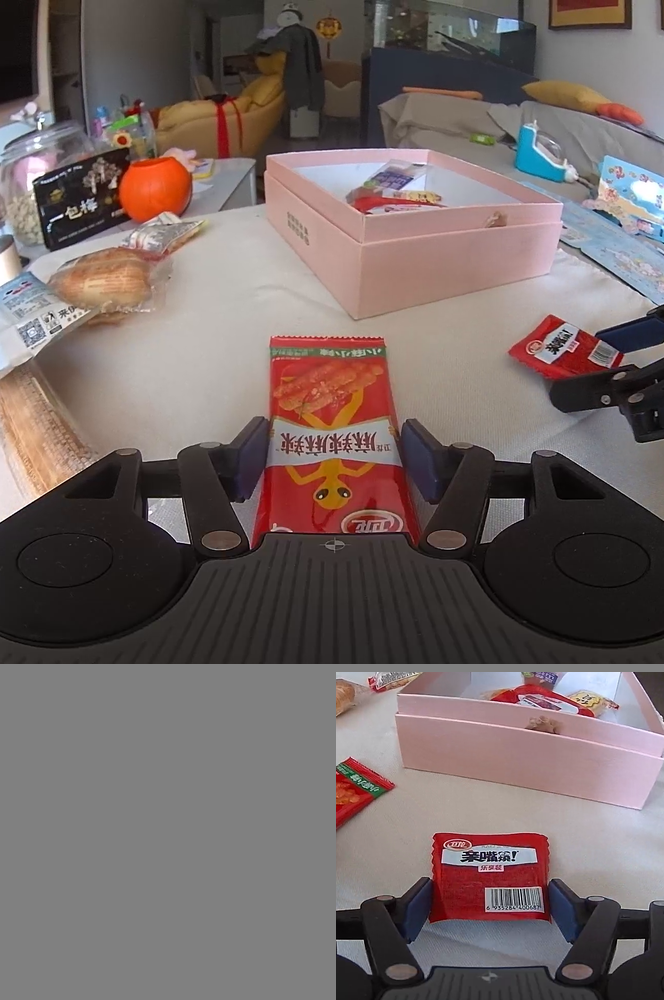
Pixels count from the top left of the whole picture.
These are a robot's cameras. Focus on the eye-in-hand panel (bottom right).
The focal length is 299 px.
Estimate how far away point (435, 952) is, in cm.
13.9
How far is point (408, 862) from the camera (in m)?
0.177
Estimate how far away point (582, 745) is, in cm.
18.9
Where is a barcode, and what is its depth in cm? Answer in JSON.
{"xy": [514, 900], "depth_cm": 12.9}
